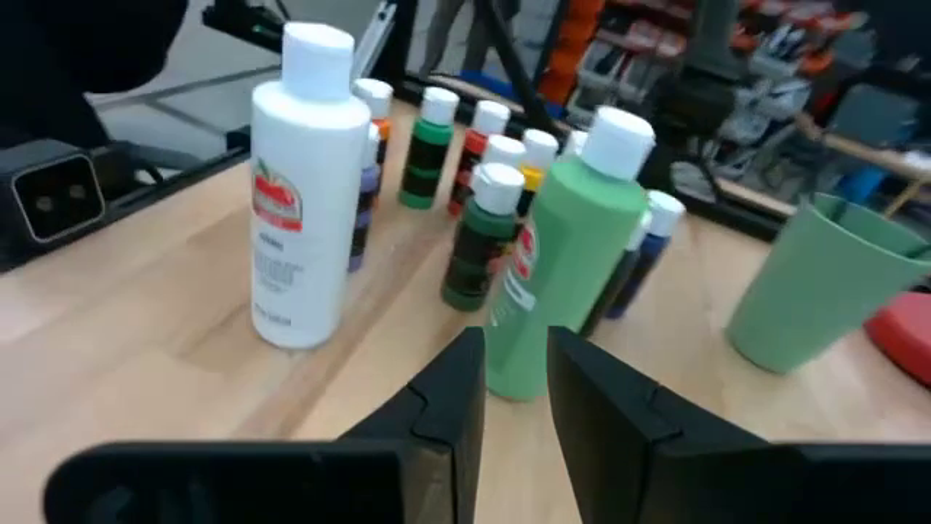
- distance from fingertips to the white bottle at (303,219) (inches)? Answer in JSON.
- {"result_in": 5.3}
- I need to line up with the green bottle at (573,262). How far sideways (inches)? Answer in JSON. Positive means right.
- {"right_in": 1.5}
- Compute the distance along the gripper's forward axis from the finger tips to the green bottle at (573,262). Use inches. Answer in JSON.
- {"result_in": 4.2}
